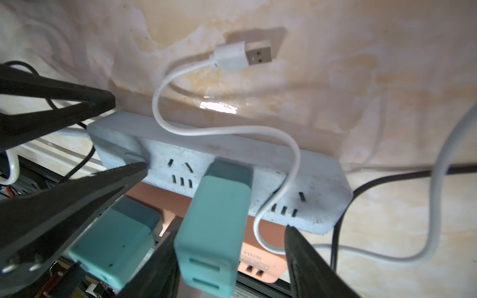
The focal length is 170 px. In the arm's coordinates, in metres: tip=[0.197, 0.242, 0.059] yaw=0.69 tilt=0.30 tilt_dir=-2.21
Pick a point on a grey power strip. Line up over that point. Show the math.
Grey power strip: at (128, 137)
Spot straight below the gripper: (234, 239)
Gap right in the image ≈ -0.081 m
Gap up in the image ≈ 0.038 m
Image right, in the arm's axes = (cos(yaw), sin(yaw)) = (cos(0.69), sin(0.69)) = (0.771, 0.637)
Image up, in the arm's axes = (-sin(yaw), cos(yaw)) = (-0.637, 0.771)
Move = gap right · image right + gap up · image up = -0.081 · (0.771, 0.637) + 0.038 · (-0.637, 0.771) = (-0.087, -0.022) m
Goal = tip + move = (0.197, 0.242) + (-0.087, -0.022) = (0.110, 0.220) m
Length of the move = √((-0.087)² + (-0.022)²) = 0.090 m
Lined up already (within 0.02 m)? 0.090 ≥ 0.02, so no
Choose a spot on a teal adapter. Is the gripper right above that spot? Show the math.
Teal adapter: at (209, 238)
Spot straight below the gripper: (234, 239)
Gap right in the image ≈ -0.006 m
Gap up in the image ≈ 0.026 m
Image right, in the arm's axes = (cos(yaw), sin(yaw)) = (cos(0.69), sin(0.69)) = (0.771, 0.637)
Image up, in the arm's axes = (-sin(yaw), cos(yaw)) = (-0.637, 0.771)
Move = gap right · image right + gap up · image up = -0.006 · (0.771, 0.637) + 0.026 · (-0.637, 0.771) = (-0.021, 0.016) m
Goal = tip + move = (0.197, 0.242) + (-0.021, 0.016) = (0.176, 0.258) m
Length of the move = √((-0.021)² + 0.016²) = 0.026 m
Lined up (within 0.02 m)? 0.026 ≥ 0.02, so no
